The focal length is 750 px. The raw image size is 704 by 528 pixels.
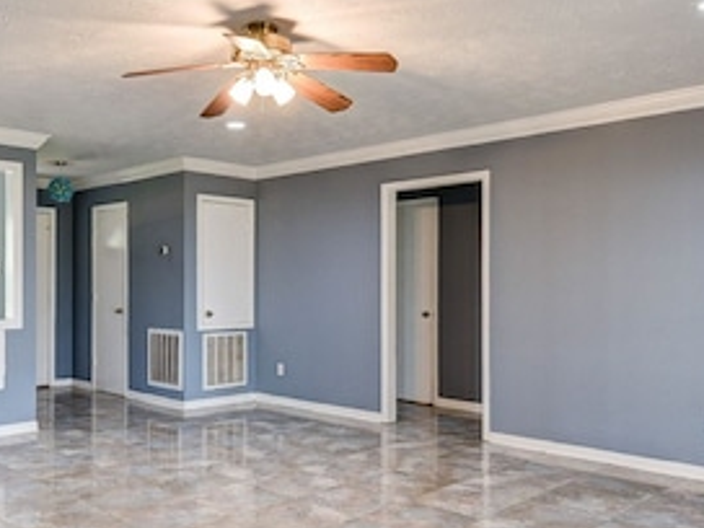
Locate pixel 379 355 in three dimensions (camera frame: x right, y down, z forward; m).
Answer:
(0.22, 0.86, 6.95)

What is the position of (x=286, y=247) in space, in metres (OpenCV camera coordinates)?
(-0.72, -0.16, 7.77)

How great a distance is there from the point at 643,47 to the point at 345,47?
5.30ft

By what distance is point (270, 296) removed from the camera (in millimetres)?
7898

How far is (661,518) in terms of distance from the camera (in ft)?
14.0

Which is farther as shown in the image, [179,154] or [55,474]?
[179,154]

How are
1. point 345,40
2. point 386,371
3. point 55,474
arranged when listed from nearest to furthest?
1. point 345,40
2. point 55,474
3. point 386,371

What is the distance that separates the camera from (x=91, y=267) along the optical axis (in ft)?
28.5

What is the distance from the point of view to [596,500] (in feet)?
15.1

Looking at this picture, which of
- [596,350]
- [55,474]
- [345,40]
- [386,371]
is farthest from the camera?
[386,371]

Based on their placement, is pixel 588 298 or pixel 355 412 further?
pixel 355 412

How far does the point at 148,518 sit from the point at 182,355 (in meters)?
3.45

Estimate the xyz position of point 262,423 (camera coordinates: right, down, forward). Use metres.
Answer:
(-0.86, 1.50, 6.87)

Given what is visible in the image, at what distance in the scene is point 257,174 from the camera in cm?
798

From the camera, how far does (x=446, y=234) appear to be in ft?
27.0

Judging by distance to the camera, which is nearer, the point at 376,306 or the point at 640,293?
the point at 640,293

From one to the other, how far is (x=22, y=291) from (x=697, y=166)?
16.9ft

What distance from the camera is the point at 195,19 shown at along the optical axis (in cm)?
353

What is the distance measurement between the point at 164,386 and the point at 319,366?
1.65 metres

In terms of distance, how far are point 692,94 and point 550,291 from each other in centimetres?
166

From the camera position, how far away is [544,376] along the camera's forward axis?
5.91m

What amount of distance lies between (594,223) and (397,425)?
254 cm

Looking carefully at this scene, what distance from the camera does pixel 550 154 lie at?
19.4 ft
